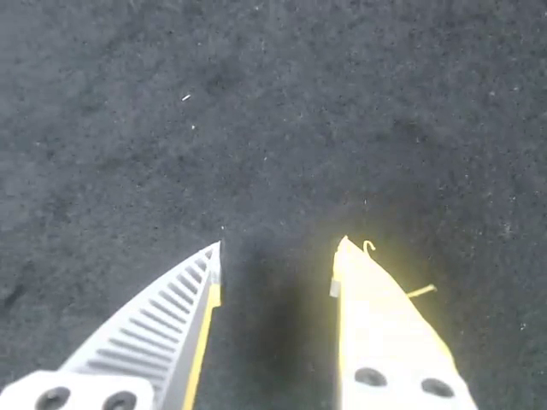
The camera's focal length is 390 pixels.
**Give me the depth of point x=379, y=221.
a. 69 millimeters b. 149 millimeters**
b

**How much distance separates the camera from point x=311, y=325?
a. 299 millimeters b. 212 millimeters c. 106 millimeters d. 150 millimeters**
d

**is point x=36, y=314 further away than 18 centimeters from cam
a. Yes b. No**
b

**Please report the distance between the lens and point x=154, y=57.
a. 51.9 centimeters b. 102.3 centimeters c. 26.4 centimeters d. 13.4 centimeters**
d

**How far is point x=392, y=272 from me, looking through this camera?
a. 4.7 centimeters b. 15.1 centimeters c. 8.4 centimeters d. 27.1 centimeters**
b

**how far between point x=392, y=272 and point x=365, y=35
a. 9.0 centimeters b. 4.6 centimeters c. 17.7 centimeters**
a

